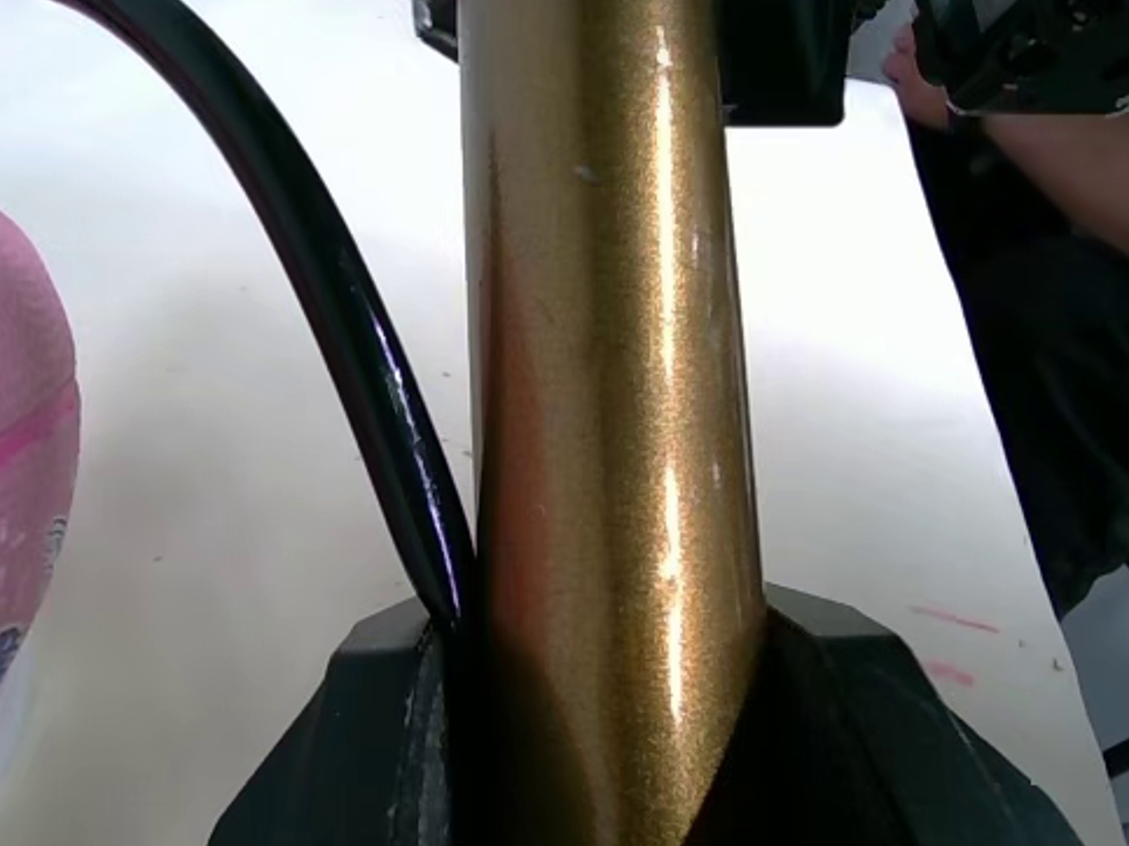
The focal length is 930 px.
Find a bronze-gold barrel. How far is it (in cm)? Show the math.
Position in the image: (608, 372)
Endpoints: (480, 525), (753, 515)
Span in the image = sqrt((753 - 480)^2 + (525 - 515)^2) = 273 px
True span: about 2.5 cm
Distance from the camera = focal length * true span / span in the image = 930 * 2.5 / 273 = 8.5 cm
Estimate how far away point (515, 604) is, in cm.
8.2
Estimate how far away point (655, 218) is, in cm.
8.5
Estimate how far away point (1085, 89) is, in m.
0.145
